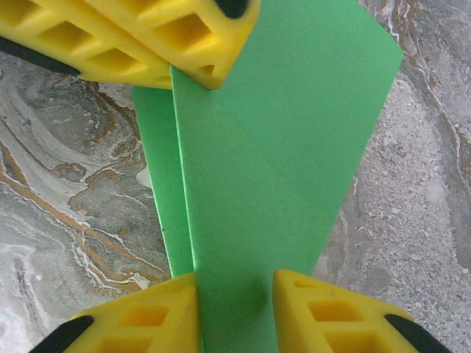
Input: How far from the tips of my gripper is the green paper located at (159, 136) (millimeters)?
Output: 60
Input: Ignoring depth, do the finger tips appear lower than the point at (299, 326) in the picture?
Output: no
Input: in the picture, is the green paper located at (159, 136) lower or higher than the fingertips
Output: higher
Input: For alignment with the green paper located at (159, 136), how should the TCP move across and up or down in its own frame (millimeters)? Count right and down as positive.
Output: (-30, -40)
